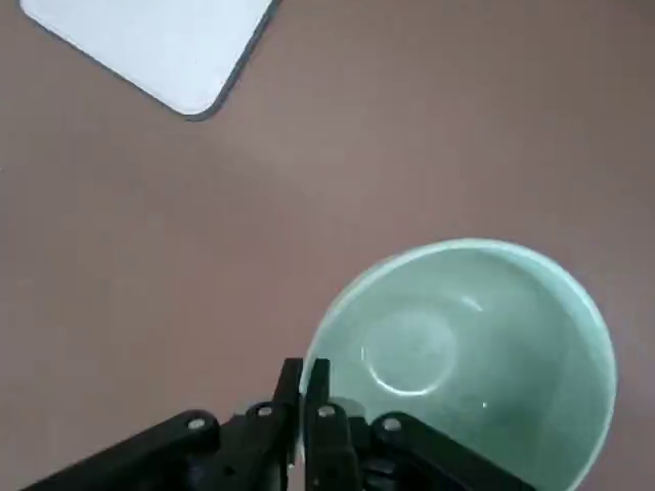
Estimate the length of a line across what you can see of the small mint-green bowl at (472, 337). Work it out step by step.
Physical size ≈ 10.7 cm
Edge pixels: (343, 292), (613, 401)
Size in pixels = √((613 - 343)² + (401 - 292)²) = 291 px
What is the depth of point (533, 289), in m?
0.158
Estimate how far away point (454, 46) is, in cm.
42.9
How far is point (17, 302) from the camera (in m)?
0.534
